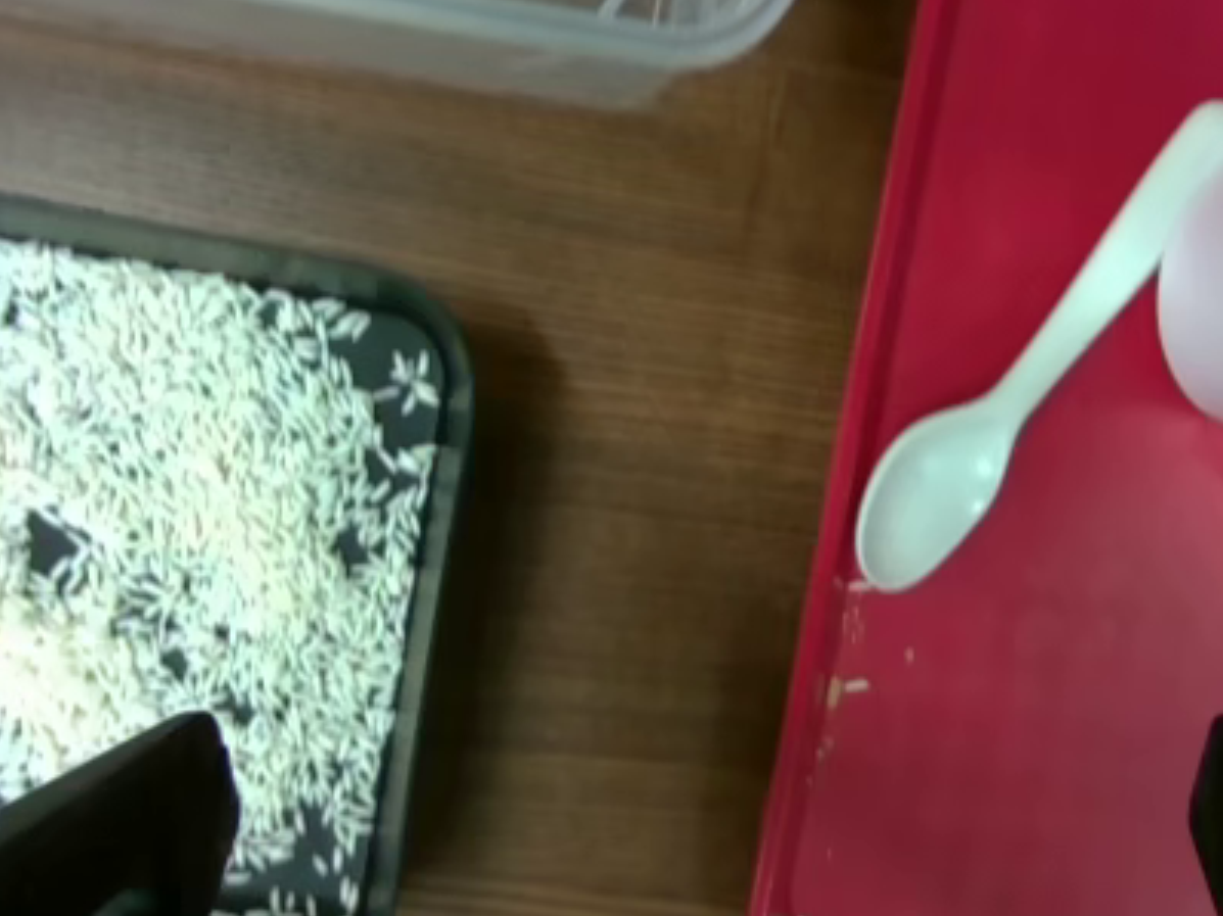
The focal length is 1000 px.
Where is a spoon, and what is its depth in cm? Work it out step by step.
Position in the image: (942, 470)
Edges: (866, 575), (1220, 102)
Span in pixels = sqrt((1220 - 866)^2 + (575 - 102)^2) = 591 px
Real span ≈ 15.8 cm
Distance from the camera = focal length * real span / span in pixels = 1000 * 15.8 / 591 = 26.7 cm
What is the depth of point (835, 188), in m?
0.258
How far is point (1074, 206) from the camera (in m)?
0.267
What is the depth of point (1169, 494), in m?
0.281
